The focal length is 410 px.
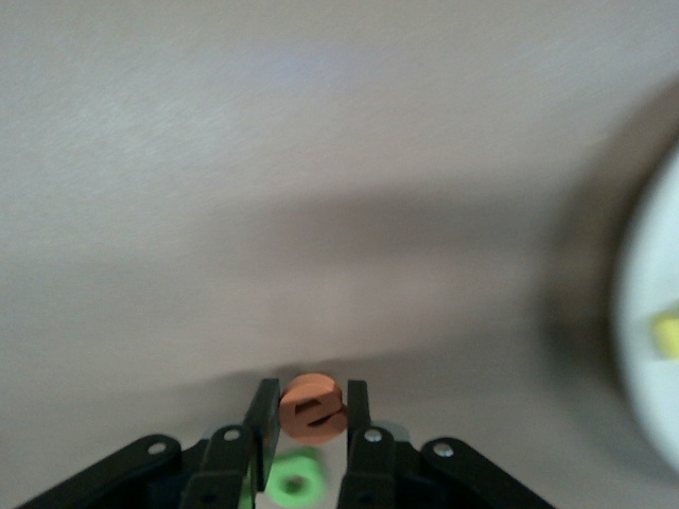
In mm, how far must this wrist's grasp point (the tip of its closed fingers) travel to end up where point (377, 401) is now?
32

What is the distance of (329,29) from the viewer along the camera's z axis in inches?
5.96

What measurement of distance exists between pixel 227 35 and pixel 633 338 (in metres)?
0.19

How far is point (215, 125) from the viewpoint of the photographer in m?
0.16

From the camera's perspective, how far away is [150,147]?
0.16 meters

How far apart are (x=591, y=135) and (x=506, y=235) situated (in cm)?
5.1

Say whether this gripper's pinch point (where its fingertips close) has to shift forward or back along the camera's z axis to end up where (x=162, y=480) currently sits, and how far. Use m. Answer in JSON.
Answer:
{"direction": "back", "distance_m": 0.060}

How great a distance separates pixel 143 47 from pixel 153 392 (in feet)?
0.46

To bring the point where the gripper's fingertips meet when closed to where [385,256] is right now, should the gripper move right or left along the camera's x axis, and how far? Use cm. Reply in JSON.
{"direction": "right", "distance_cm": 2.9}

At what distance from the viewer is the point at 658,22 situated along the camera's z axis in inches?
6.09

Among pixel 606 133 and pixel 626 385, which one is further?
pixel 626 385

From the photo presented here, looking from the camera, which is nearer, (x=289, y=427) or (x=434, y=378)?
(x=289, y=427)

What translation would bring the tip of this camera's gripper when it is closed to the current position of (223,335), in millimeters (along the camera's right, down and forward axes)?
(-39, -26, 9)

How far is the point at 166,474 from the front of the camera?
104mm

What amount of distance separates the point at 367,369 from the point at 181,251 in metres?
0.09

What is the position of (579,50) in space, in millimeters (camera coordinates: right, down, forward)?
(91, -79, 156)

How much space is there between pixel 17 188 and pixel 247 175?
3.54 inches

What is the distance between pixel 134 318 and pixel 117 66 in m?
0.10

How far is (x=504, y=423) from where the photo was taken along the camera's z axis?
0.608 ft

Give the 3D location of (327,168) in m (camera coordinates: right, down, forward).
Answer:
(-0.006, -0.035, 0.161)

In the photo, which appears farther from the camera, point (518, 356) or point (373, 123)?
point (518, 356)

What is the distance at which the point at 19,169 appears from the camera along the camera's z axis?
157 millimetres

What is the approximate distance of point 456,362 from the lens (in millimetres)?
179

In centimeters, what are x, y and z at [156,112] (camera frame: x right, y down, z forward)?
(-7.1, -5.4, 15.5)

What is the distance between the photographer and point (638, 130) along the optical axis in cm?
16.1
